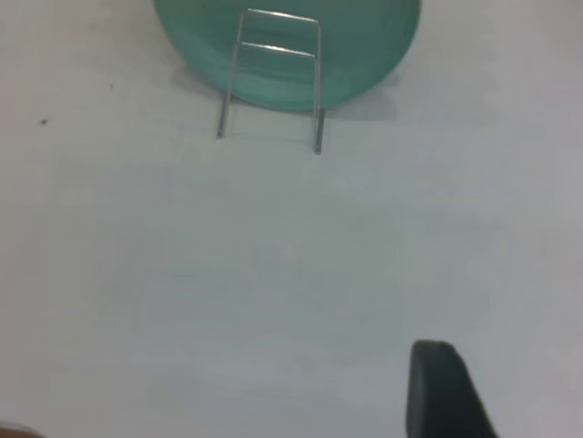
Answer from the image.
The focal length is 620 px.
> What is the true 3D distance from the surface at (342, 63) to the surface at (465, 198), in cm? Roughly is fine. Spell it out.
Sixteen centimetres
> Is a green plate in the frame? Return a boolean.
True
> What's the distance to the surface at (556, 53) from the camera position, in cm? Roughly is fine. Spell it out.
Sixty-three centimetres
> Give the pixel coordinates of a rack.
(271, 76)
